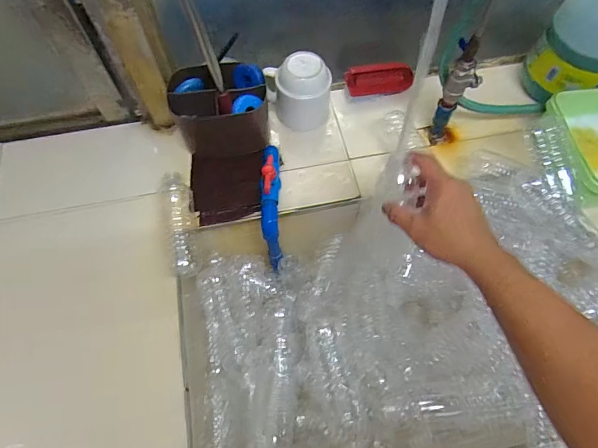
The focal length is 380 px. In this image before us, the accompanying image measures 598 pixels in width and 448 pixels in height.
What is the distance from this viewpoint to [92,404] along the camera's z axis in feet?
2.400

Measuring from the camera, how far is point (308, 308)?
0.650 metres

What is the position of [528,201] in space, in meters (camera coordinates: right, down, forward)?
(0.355, -0.034, 0.591)

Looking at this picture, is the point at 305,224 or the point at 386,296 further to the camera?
the point at 305,224

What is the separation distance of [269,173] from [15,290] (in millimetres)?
477

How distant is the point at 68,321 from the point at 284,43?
65.6cm

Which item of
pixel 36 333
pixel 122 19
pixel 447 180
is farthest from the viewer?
pixel 36 333

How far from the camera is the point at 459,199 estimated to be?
1.292 feet

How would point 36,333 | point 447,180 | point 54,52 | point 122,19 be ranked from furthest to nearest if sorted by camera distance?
point 36,333, point 54,52, point 122,19, point 447,180

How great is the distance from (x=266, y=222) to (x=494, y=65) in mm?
588

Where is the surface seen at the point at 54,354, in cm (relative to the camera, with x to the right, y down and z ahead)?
(-44.1, 23.5, 68.9)

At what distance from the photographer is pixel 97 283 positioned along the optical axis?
0.801 m

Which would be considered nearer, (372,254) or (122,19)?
(122,19)

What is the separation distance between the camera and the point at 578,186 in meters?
0.593

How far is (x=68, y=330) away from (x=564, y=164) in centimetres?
90.5

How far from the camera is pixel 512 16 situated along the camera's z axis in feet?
2.209

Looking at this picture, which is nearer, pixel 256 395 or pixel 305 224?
pixel 256 395

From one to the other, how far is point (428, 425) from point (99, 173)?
0.692 m

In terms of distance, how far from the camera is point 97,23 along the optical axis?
54.1 centimetres

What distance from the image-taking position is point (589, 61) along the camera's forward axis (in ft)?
2.122

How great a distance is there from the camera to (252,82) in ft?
2.064

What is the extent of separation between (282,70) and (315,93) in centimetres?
6.6

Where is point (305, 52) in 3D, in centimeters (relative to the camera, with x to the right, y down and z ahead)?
(1.1, -28.8, 64.2)
